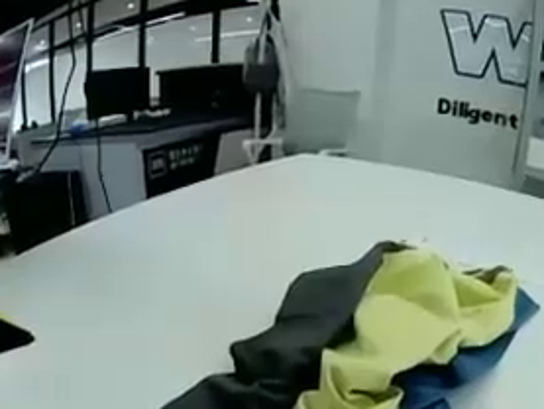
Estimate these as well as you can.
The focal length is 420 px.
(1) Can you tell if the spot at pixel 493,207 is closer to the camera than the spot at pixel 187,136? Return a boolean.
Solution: True
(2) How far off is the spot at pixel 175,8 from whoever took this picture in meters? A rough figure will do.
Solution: 3.9 meters.
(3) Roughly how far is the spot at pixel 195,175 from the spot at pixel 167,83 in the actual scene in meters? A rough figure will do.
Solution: 1.6 meters.
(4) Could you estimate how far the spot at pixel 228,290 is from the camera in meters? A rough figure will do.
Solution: 0.4 meters.
